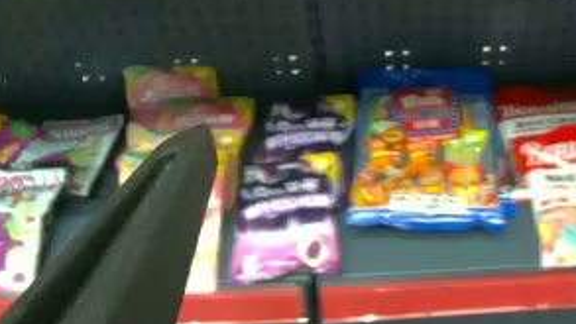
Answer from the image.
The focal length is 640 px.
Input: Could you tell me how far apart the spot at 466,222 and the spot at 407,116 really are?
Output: 15.1 cm
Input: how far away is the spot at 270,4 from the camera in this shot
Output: 74.3 cm
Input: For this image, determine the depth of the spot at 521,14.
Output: 72.0 cm
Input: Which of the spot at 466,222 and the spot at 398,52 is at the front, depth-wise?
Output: The spot at 466,222
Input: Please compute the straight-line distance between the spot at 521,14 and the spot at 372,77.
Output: 19.0 cm
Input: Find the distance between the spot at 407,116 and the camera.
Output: 72.2 cm
